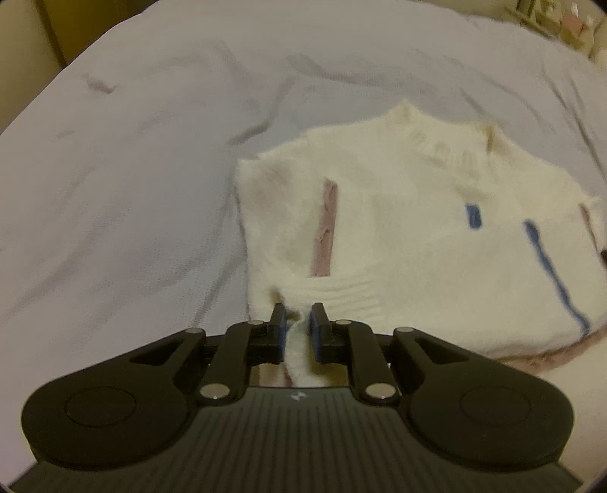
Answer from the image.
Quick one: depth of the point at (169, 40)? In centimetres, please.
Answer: 36.3 centimetres.
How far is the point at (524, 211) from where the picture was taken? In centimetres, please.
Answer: 18.8 centimetres.
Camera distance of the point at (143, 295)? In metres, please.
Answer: 0.172 metres.
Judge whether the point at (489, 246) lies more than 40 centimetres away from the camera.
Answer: Nope.
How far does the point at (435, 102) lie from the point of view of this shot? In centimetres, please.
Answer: 27.3 centimetres.
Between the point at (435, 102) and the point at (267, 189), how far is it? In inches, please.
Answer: 9.3 inches.
